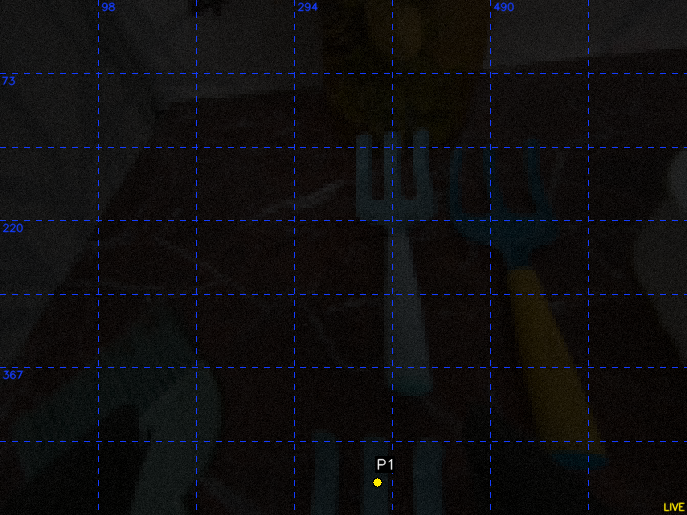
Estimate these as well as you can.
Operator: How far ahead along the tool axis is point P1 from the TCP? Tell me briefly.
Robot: That'd be 3.7 centimetres.
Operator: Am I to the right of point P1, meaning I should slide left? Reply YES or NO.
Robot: NO
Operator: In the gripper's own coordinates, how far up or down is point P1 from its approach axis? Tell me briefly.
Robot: A correction of 9.9 centimetres down.
